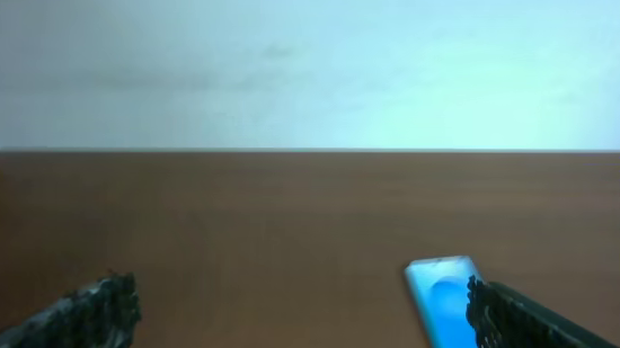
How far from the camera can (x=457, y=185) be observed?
0.54 m

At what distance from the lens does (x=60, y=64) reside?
555mm

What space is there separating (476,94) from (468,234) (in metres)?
0.24

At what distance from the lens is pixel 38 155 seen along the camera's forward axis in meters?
0.62

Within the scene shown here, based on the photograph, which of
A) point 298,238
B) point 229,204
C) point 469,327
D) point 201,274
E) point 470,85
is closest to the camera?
point 469,327

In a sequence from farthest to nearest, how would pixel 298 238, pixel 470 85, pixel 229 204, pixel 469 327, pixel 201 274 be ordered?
1. pixel 470 85
2. pixel 229 204
3. pixel 298 238
4. pixel 201 274
5. pixel 469 327

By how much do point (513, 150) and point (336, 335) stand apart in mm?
450

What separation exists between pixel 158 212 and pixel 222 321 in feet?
0.66

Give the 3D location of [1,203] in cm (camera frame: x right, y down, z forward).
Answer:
(-44.5, 4.2, 52.5)

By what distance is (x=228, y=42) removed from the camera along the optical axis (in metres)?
0.53

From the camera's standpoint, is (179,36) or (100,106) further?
(100,106)

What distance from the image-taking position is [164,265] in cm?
43.3

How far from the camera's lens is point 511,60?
0.54m

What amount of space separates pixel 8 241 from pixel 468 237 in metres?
0.59

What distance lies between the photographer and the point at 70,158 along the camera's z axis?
0.61 meters

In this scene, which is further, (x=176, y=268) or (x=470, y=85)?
(x=470, y=85)

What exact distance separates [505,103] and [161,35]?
538 mm

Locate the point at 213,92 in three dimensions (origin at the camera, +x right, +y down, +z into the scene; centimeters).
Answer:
(-15.3, -12.9, 58.0)

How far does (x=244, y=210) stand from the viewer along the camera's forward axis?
506mm

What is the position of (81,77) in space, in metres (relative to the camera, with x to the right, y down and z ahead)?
(-0.357, -0.152, 0.568)

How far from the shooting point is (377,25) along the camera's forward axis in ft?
1.68

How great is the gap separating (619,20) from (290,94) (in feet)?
1.56
